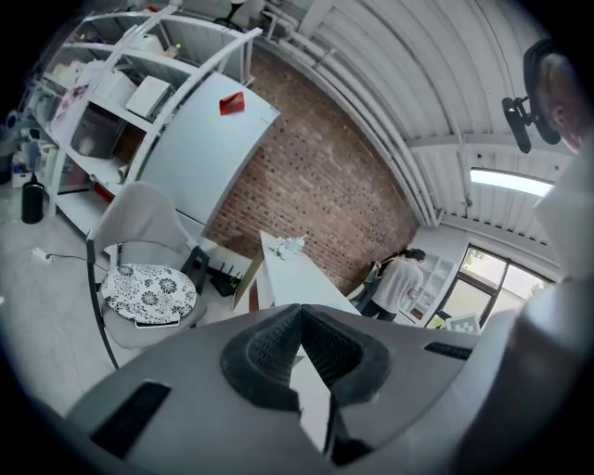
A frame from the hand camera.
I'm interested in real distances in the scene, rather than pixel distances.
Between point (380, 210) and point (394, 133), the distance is 1.15m.
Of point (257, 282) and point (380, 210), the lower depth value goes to point (257, 282).
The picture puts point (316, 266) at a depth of 1.28m.
